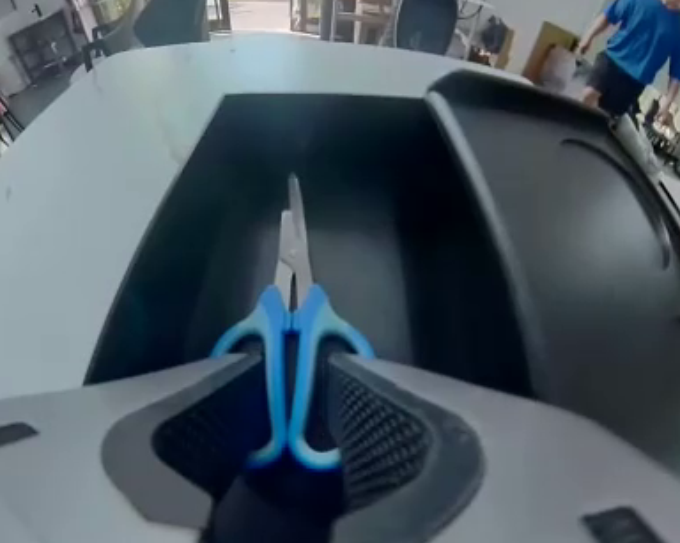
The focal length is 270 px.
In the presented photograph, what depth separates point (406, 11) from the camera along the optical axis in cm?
97.4

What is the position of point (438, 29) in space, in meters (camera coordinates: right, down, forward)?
(0.577, -1.250, 1.056)

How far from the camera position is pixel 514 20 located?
1878 mm

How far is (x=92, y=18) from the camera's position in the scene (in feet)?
4.802

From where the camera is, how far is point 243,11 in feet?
6.531

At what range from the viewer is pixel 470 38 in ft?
4.892

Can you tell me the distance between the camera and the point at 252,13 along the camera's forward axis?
2.026m

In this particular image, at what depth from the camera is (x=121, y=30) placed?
27.29 inches

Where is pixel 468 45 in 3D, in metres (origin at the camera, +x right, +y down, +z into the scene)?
(1.052, -1.659, 1.535)

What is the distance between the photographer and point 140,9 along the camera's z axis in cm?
75.5
